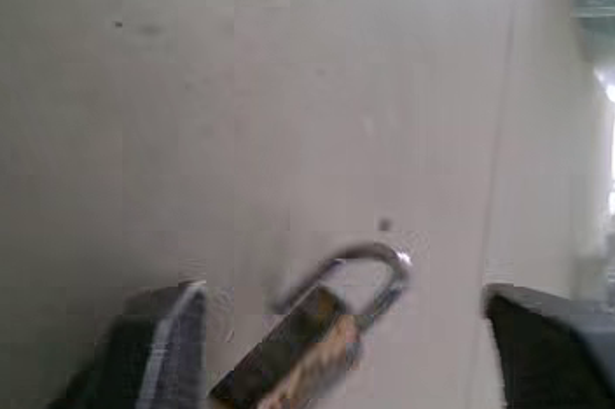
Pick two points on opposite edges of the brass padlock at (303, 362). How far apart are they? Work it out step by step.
Real size ≈ 1.5 cm
Edge pixels: (266, 334), (334, 386)
Size in pixels = √((334 − 266)² + (386 − 334)²) = 86 px
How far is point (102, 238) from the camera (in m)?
0.099
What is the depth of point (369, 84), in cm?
17.1
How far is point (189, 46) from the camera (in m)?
0.116
